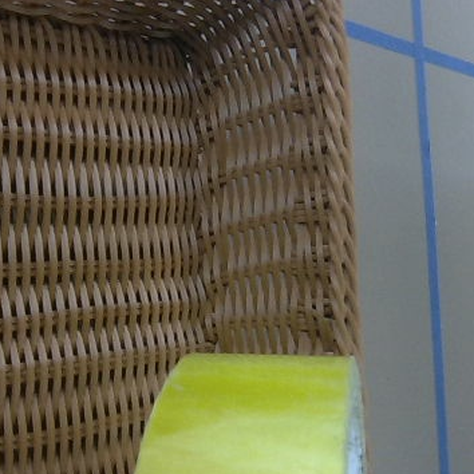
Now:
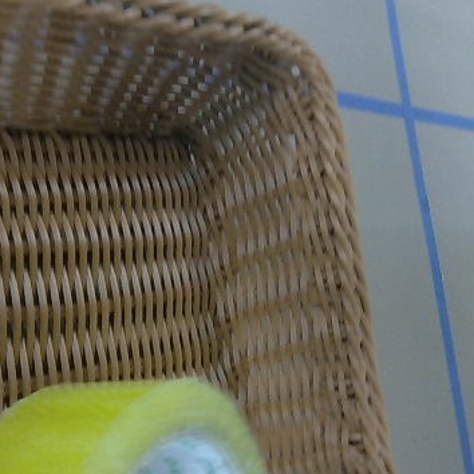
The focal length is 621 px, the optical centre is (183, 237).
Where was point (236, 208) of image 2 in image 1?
[229, 120]
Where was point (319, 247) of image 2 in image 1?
[310, 164]
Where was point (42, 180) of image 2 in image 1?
[28, 67]
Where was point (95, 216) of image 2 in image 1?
[82, 111]
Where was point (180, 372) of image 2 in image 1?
[158, 280]
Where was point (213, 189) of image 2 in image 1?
[207, 100]
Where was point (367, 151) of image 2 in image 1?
[372, 87]
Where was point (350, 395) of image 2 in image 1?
[327, 314]
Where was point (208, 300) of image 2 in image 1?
[192, 212]
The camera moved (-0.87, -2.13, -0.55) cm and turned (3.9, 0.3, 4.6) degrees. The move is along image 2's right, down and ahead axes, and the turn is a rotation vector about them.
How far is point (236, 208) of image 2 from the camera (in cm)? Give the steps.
In image 1: (229, 120)
Lens distortion: small
Corrected for the turn = (229, 120) rotated by (-3.9, -0.3, -4.6) degrees = (218, 160)
Shift in y = 160 − 208 = -48 px
Pixels from centre = 160 − 237 = -77 px
Depth = (focal length × move down − pixels from centre × move ahead) / shift = (621 × (-2.13) − (-77) × (-0.55)) / (-48) = (-1322.73 − 42.35) / (-48) = -1365.08 / (-48) = 28.4 cm
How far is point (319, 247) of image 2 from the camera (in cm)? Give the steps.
In image 1: (310, 164)
Lens distortion: small
Corrected for the turn = (310, 164) rotated by (-3.9, -0.3, -4.6) degrees = (301, 197)
Shift in y = 197 − 247 = -50 px
Pixels from centre = 197 − 237 = -40 px
Depth = (focal length × move down − pixels from centre × move ahead) / shift = (621 × (-2.13) − (-40) × (-0.55)) / (-50) = (-1322.73 − 22) / (-50) = -1344.73 / (-50) = 26.9 cm
